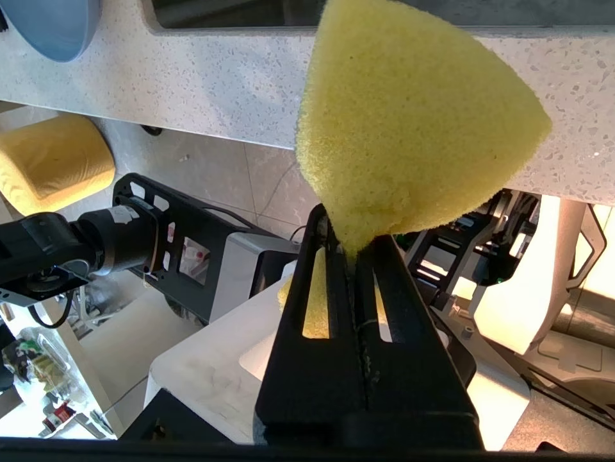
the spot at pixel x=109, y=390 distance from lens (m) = 1.449
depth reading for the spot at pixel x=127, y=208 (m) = 0.564
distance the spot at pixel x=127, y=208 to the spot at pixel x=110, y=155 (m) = 1.793
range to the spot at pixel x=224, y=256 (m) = 0.523
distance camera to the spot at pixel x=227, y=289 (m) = 0.528
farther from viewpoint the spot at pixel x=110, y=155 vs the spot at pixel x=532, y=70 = spot at pixel x=110, y=155
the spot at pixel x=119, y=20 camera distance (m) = 0.424
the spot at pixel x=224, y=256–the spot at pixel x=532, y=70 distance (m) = 0.385
